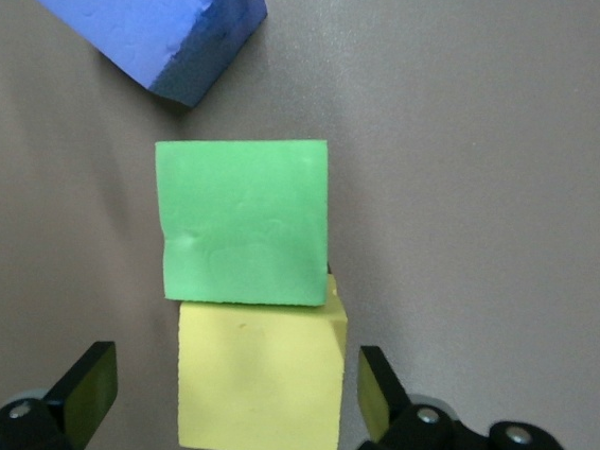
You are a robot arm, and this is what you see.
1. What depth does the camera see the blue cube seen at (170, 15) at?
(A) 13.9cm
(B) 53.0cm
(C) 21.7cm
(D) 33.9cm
A
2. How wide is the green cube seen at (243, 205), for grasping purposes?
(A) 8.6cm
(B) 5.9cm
B
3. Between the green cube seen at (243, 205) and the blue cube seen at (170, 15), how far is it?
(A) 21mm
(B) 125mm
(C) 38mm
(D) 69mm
D
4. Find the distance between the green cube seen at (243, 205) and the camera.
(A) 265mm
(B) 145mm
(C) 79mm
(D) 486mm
B
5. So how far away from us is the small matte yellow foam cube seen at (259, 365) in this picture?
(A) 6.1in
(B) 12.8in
A
